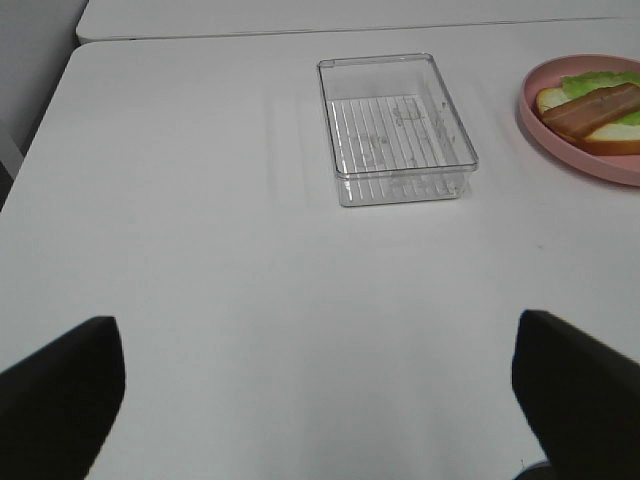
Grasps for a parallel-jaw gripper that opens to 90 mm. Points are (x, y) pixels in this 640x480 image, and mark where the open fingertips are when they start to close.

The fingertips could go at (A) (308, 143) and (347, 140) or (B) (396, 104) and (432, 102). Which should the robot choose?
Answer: A

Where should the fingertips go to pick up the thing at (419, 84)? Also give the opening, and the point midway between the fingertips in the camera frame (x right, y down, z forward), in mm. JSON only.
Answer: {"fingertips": [[311, 146], [346, 134]], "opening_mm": 42, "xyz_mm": [12, -84, 530]}

